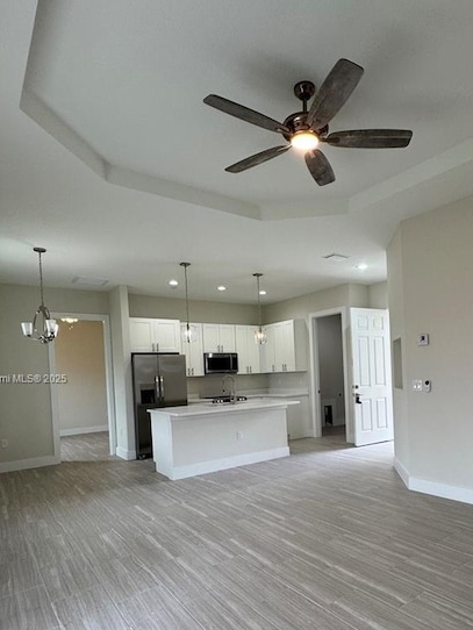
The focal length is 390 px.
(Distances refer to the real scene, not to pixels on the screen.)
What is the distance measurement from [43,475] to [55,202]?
4181 millimetres

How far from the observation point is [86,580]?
2.61 meters

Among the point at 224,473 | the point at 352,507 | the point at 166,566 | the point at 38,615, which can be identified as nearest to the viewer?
the point at 38,615

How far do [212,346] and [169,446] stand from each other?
10.2 feet

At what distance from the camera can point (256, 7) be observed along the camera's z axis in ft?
6.83

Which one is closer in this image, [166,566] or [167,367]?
[166,566]

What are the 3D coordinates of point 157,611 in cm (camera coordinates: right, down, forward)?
(-47, 177, 213)

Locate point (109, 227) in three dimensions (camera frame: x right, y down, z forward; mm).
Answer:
(-1284, -856, 4535)

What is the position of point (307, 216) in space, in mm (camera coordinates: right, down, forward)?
(771, -976, 4223)

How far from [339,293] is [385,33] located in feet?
17.6

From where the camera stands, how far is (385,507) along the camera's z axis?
3.45 metres

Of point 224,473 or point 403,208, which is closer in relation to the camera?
point 403,208

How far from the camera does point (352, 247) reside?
5.23 meters

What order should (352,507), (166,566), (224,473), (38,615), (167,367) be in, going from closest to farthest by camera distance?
(38,615), (166,566), (352,507), (224,473), (167,367)

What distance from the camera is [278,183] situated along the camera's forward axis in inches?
149

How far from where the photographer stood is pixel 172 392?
23.7 feet

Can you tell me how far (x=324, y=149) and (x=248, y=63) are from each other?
105cm

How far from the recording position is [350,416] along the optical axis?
263 inches

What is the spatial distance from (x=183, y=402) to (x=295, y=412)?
2364 mm

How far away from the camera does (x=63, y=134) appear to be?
3.05 meters

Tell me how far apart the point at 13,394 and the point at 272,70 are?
6.31 meters

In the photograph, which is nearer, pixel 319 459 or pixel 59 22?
pixel 59 22

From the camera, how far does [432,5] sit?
2005 mm
